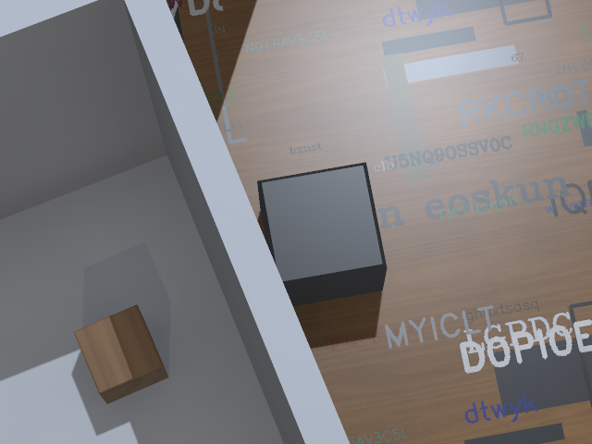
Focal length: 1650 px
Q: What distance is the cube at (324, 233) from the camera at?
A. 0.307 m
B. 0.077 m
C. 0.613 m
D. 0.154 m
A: C. 0.613 m
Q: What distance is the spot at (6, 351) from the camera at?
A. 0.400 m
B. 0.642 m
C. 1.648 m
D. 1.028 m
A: B. 0.642 m
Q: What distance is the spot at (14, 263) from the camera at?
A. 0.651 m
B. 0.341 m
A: A. 0.651 m
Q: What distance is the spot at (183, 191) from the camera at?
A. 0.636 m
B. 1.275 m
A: A. 0.636 m
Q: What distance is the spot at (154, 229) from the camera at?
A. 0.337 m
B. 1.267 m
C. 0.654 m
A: C. 0.654 m
